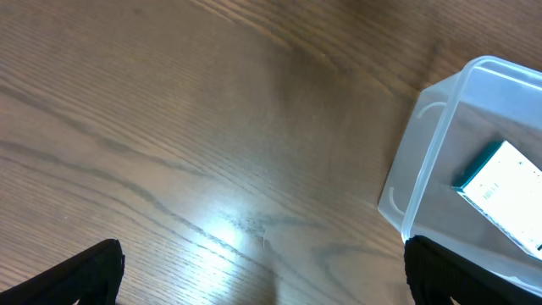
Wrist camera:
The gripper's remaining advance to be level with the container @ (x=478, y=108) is 25.2 centimeters.
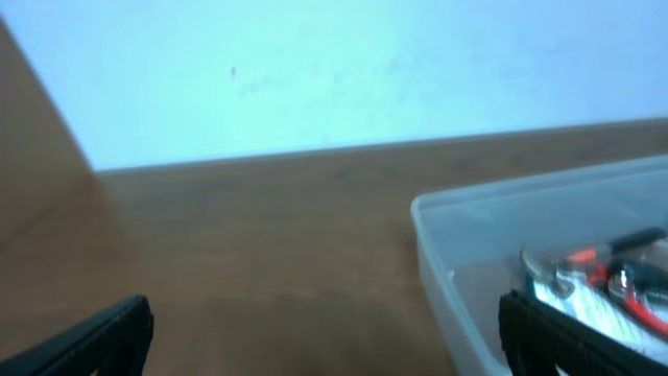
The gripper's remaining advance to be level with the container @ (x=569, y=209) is 23.9 centimeters.
